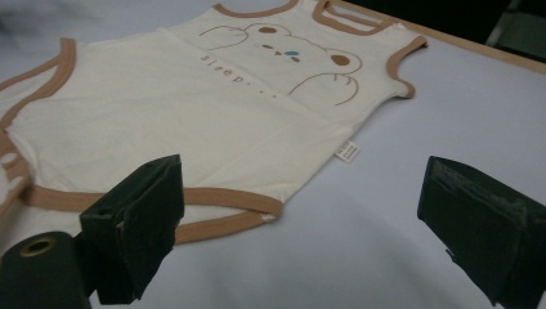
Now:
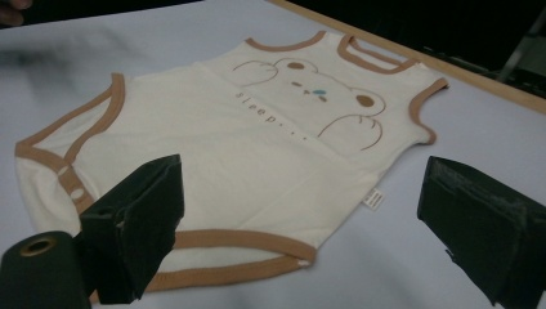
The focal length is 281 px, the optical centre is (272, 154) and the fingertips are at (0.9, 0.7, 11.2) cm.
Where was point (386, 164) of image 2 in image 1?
[362, 117]
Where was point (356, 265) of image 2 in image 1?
[327, 218]
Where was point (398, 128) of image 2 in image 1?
[375, 83]
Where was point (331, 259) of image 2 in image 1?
[300, 212]
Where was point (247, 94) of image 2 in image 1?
[214, 57]
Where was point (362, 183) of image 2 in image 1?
[335, 136]
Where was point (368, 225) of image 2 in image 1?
[342, 178]
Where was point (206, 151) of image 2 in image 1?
[164, 111]
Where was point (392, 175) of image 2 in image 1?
[368, 128]
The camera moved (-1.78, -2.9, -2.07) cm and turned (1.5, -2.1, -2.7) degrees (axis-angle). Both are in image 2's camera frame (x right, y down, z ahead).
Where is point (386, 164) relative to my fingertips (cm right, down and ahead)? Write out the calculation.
Match in image 1: (362, 117)
Lens distortion: small
With the camera's turn undone = (362, 117) rotated by (-1.5, 2.1, 2.7) degrees = (375, 129)
Parallax in y = 129 - 164 = -35 px
Pixels from centre = 129 - 154 = -25 px
Depth = (focal length * move down - pixels from centre * move ahead) / parallax = (281 * (-2.9) - (-25) * (-2.07)) / (-35) = (-814.9 - 51.75) / (-35) = -866.65 / (-35) = 24.8 cm
Right of the camera = (x - centre x) * depth / focal length = (386 - 272) * 24.8 / 281 = 10.1 cm
Down from the camera = (y - centre y) * depth / focal length = (164 - 154) * 24.8 / 281 = 0.9 cm
From the fingertips = (right, down, depth) - fingertips = (10.1, 0.9, 24.8) - (0.9, 0.7, 11.2) = (9.2, 0.2, 13.6) cm
Between the fingers? no
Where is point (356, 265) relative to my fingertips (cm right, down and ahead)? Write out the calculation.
Match in image 1: (327, 218)
Lens distortion: small
With the camera's turn undone = (327, 218) rotated by (-1.5, 2.1, 2.7) degrees = (335, 229)
Parallax in y = 229 - 265 = -36 px
Pixels from centre = 229 - 154 = 75 px
Depth = (focal length * move down - pixels from centre * move ahead) / parallax = (281 * (-2.9) - 75 * (-2.07)) / (-36) = (-814.9 - (-155.25)) / (-36) = -659.65 / (-36) = 18.3 cm
Right of the camera = (x - centre x) * depth / focal length = (356 - 272) * 18.3 / 281 = 5.5 cm
Down from the camera = (y - centre y) * depth / focal length = (265 - 154) * 18.3 / 281 = 7.2 cm
From the fingertips = (right, down, depth) - fingertips = (5.5, 7.2, 18.3) - (0.9, 0.7, 11.2) = (4.6, 6.5, 7.1) cm
Between the fingers? no
